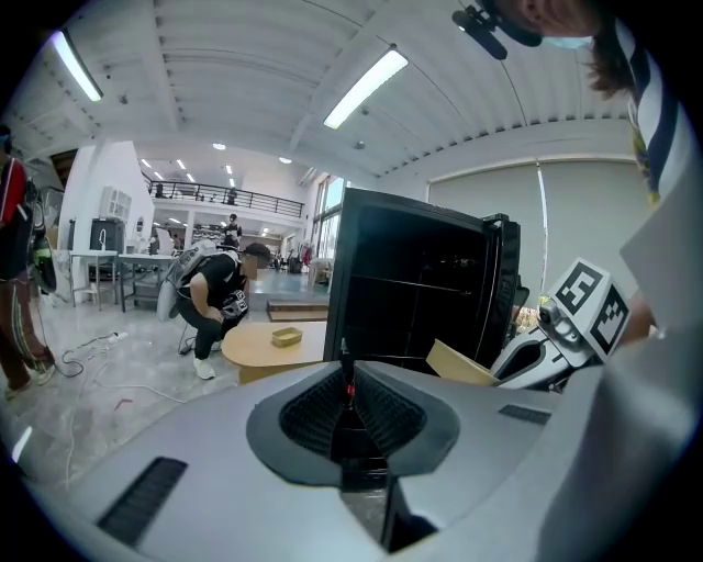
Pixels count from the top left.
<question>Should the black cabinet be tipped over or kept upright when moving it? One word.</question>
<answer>Upright</answer>
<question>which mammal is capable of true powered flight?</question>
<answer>the bat</answer>
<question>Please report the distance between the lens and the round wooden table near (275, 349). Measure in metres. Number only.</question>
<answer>0.73</answer>
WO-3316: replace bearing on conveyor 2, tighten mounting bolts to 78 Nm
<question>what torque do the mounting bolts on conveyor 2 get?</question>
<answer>78 Nm</answer>
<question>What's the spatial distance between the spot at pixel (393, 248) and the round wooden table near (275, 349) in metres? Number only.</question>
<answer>0.71</answer>
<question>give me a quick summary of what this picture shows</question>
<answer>A wrist or gripper camera view of a bright, high-ceilinged workspace with an open black cabinet, a low wooden table, another gripper with square markers, and several people around.</answer>
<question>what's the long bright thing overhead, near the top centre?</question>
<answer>a ceiling light</answer>
